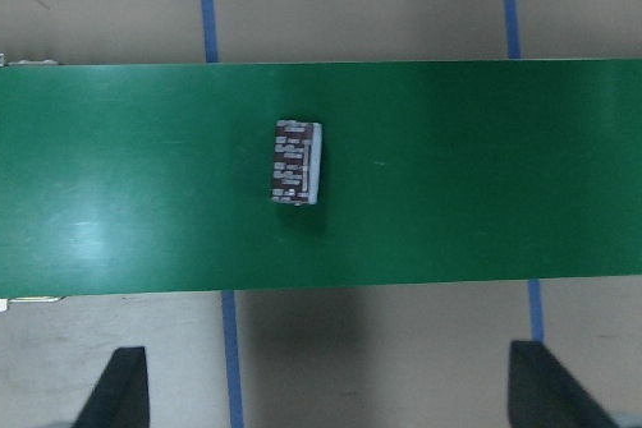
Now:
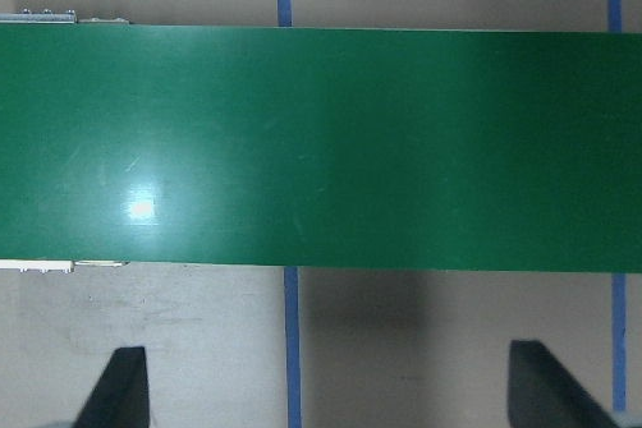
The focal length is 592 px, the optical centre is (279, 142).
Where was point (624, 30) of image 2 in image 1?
[524, 57]
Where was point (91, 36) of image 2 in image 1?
[20, 78]
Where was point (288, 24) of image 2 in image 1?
[215, 61]
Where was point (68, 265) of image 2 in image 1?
[3, 303]
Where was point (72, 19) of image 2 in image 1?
[0, 62]
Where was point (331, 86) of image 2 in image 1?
[257, 117]
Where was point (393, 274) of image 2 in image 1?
[326, 293]
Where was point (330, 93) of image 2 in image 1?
[256, 124]
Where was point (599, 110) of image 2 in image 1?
[500, 129]
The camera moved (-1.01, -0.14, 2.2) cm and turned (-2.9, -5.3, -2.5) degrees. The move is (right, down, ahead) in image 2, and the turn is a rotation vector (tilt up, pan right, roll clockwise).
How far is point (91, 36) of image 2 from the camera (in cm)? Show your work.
Same point in image 1: (20, 78)
Lens distortion: small
Corrected for the turn = (20, 78) rotated by (2.9, 5.3, 2.5) degrees = (85, 40)
Parallax in x = 85 - 91 = -6 px, too small to triangulate
Estimated depth: about 37.4 cm
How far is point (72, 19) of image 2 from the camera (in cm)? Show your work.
Same point in image 1: (0, 62)
Lens distortion: small
Corrected for the turn = (0, 62) rotated by (2.9, 5.3, 2.5) degrees = (66, 24)
Parallax in x = 66 - 72 = -6 px, too small to triangulate
Estimated depth: about 37.0 cm
